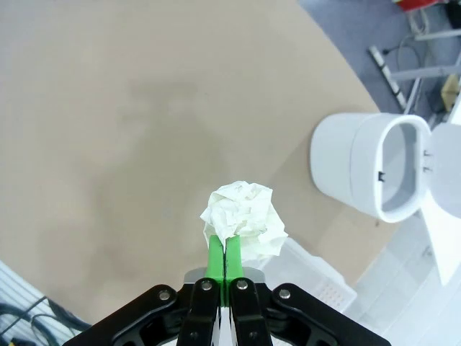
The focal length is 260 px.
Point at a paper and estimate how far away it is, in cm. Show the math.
Pixel: (240, 209)
Edges: (229, 185), (253, 258)
Span in the image = sqrt((253 - 229)^2 + (258 - 185)^2) = 77 px
True span: about 4.4 cm
Depth = focal length * true span / span in the image = 260 * 4.4 / 77 = 14.9 cm
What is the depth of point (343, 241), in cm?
43.8
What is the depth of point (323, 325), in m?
0.077
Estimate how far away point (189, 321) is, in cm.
7.7
